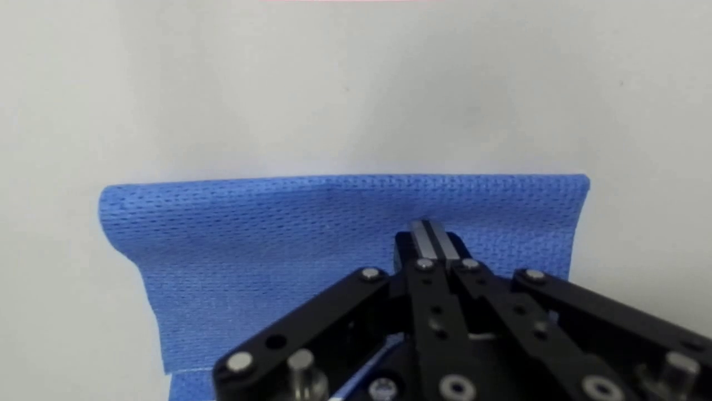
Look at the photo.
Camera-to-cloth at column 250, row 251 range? about 17.9 cm
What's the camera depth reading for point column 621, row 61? about 15.2 cm
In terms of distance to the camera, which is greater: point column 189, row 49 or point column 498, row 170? point column 498, row 170
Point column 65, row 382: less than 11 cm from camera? no
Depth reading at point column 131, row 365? about 22.8 cm
